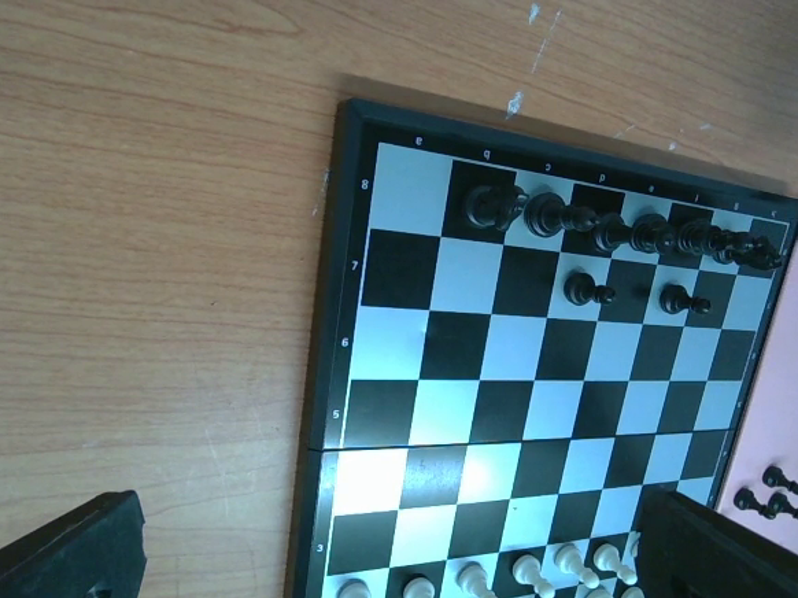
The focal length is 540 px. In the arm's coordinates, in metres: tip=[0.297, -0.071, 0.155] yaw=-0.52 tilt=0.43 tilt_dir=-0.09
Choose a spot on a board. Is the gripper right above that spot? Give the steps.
Board: at (494, 421)
Spot straight below the gripper: (257, 334)
Gap right in the picture ≈ 0.107 m
Gap up in the picture ≈ -0.050 m
Picture right, in the arm's axes = (cos(yaw), sin(yaw)) = (cos(-0.52), sin(-0.52)) = (0.868, -0.497)
Picture up, in the arm's axes = (-sin(yaw), cos(yaw)) = (0.497, 0.868)
Move = gap right × picture right + gap up × picture up = 0.107 × (0.868, -0.497) + (-0.050) × (0.497, 0.868) = (0.068, -0.097) m
Target = tip + move = (0.297, -0.071) + (0.068, -0.097) = (0.365, -0.168) m
Length of the move = √(0.068² + (-0.097)²) = 0.118 m
Lined up (within 0.02 m)? 0.118 ≥ 0.02, so no
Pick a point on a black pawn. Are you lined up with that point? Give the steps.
Black pawn: at (579, 288)
Spot straight below the gripper: (257, 334)
Gap right in the picture ≈ 0.147 m
Gap up in the picture ≈ 0.014 m
Picture right, in the arm's axes = (cos(yaw), sin(yaw)) = (cos(-0.52), sin(-0.52)) = (0.868, -0.497)
Picture up, in the arm's axes = (-sin(yaw), cos(yaw)) = (0.497, 0.868)
Move = gap right × picture right + gap up × picture up = 0.147 × (0.868, -0.497) + 0.014 × (0.497, 0.868) = (0.135, -0.061) m
Target = tip + move = (0.297, -0.071) + (0.135, -0.061) = (0.432, -0.132) m
Length of the move = √(0.135² + (-0.061)²) = 0.148 m
Lined up (within 0.02 m)? 0.148 ≥ 0.02, so no
